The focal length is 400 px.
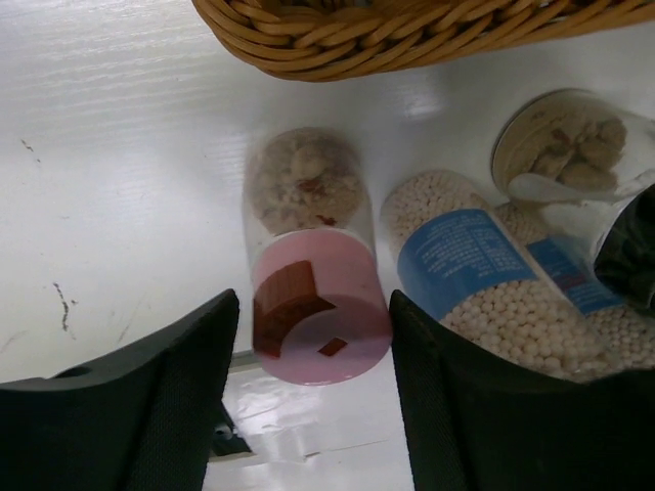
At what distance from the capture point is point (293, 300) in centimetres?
11.6

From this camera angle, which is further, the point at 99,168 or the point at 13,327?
the point at 13,327

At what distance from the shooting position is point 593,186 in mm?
157

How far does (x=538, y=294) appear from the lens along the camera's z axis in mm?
138

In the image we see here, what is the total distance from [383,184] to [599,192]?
3.97 inches

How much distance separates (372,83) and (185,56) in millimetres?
83

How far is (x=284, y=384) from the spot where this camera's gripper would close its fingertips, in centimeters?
18.4

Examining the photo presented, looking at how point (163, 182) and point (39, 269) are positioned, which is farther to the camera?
point (39, 269)

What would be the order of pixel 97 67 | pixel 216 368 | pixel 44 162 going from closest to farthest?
pixel 216 368 < pixel 97 67 < pixel 44 162

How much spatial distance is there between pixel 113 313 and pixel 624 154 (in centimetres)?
27.9

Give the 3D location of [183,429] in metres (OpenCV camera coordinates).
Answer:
(-0.034, 0.042, 0.093)

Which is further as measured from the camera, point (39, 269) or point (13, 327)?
point (13, 327)

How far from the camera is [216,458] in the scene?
1.218ft

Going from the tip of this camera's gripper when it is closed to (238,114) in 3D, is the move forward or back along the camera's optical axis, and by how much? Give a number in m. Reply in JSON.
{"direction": "forward", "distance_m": 0.038}

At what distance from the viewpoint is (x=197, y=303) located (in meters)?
0.26

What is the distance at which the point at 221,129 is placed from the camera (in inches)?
7.50

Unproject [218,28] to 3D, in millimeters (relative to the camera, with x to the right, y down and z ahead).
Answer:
(-31, -63, 113)

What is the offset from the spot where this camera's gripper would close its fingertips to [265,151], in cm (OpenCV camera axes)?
(-2.4, -6.4, 4.4)

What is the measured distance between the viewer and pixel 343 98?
0.19m

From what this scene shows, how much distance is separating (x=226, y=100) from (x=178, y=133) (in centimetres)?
2.8

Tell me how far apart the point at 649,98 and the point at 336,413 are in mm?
307

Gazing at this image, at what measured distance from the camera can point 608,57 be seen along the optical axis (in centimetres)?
19.4

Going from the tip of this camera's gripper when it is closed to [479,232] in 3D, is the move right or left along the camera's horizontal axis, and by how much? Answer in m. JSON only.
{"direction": "right", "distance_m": 0.070}

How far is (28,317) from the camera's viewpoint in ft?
0.80

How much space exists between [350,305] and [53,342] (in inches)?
9.34

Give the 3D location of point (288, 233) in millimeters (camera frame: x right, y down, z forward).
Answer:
(-14, -5, 139)

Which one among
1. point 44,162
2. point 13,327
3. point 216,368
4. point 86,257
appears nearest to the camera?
point 216,368
